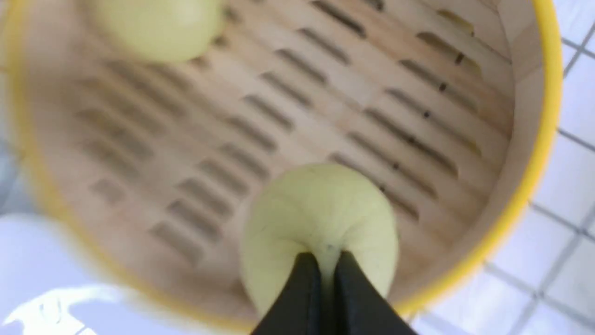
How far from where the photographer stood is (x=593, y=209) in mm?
193

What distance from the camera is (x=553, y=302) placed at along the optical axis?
194 mm

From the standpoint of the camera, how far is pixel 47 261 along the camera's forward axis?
240 millimetres

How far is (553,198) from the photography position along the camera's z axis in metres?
0.195

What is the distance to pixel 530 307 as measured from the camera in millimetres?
196

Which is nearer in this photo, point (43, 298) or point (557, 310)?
point (557, 310)

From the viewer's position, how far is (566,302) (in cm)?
19.4

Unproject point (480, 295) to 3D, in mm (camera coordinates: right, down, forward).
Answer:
(87, 58, 200)

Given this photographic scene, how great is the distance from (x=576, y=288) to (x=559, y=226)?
0.029 metres

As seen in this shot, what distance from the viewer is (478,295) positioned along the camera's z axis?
0.658 ft

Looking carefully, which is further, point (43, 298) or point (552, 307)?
point (43, 298)

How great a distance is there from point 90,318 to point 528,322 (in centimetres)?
22.8

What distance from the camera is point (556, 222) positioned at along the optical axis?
0.640 feet

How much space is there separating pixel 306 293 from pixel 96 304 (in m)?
0.196

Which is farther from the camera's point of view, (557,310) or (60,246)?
(60,246)

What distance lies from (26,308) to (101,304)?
0.047 meters

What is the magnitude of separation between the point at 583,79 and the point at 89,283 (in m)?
0.267

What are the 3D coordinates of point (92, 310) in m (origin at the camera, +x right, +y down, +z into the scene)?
(-0.115, 0.078, 0.238)

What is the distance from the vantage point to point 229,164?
19.8 centimetres

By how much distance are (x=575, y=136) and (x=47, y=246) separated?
27.6 cm

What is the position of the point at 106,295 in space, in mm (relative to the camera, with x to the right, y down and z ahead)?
(-106, 69, 237)
